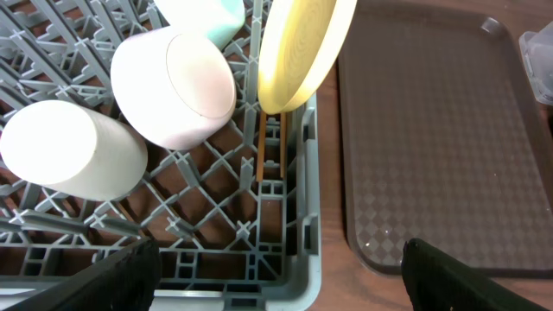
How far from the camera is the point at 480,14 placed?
461 millimetres

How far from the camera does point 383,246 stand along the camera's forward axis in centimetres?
32.0

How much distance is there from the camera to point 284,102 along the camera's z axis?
273mm

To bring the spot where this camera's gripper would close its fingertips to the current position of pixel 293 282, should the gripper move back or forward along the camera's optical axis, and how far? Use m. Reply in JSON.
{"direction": "forward", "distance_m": 0.145}

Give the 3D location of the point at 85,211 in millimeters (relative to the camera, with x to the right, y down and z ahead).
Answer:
(-195, 56, 281)

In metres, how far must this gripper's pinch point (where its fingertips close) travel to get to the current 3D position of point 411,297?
0.046

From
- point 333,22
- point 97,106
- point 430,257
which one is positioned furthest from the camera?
point 97,106

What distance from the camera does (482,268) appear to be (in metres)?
0.326

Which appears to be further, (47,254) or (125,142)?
(47,254)

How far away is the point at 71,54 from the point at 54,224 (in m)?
0.221

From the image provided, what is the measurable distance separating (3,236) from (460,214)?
48.9 cm

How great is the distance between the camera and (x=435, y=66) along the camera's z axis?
426mm

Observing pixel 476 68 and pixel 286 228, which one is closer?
pixel 286 228

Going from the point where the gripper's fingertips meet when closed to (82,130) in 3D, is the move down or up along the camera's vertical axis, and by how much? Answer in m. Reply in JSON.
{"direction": "up", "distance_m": 0.051}

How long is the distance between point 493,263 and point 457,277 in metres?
0.353

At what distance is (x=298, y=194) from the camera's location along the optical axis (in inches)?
10.36

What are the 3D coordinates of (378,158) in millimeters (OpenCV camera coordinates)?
(128, 3, 358)

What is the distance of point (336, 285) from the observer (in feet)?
0.981

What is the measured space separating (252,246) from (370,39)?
1.141 ft

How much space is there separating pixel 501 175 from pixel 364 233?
0.711 ft

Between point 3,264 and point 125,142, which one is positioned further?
point 3,264

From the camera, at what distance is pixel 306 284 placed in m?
0.210

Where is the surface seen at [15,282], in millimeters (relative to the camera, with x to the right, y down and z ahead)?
(-235, 112, 248)

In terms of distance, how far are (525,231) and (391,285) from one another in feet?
0.645

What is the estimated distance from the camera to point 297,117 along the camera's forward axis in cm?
29.2

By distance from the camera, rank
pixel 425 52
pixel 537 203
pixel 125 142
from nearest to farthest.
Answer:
pixel 125 142, pixel 537 203, pixel 425 52

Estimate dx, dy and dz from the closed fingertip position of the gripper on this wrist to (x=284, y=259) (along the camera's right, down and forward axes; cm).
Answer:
(0.7, 7.1, 18.8)
